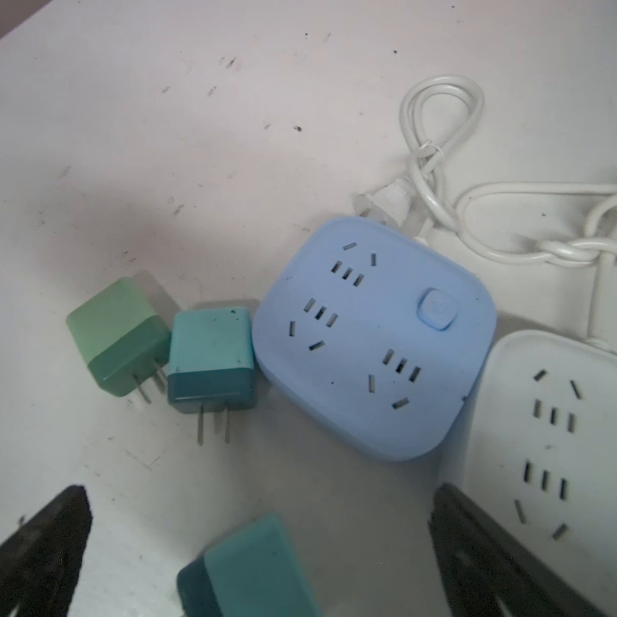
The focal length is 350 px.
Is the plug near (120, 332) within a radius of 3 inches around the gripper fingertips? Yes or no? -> No
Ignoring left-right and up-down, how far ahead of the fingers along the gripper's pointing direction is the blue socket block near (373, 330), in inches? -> Around 3.0 inches
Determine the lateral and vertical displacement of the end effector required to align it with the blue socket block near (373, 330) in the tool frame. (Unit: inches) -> Right 2.1 inches; up 0.2 inches
